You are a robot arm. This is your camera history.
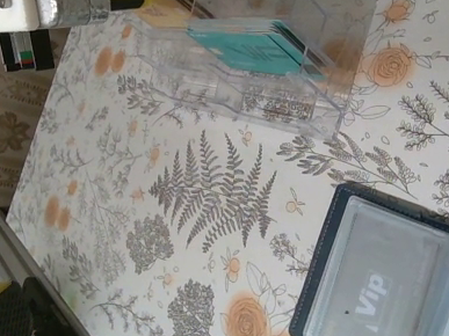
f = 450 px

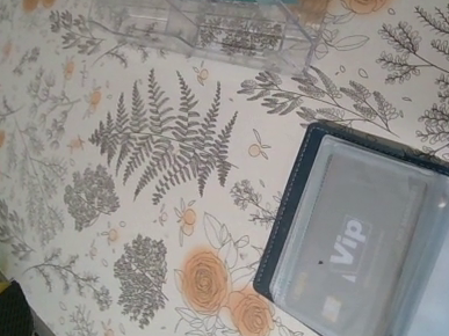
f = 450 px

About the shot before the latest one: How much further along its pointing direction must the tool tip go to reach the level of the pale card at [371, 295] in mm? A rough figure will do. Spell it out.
One hundred eighteen millimetres
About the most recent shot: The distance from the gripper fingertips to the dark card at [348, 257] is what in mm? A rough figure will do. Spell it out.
One hundred forty-four millimetres
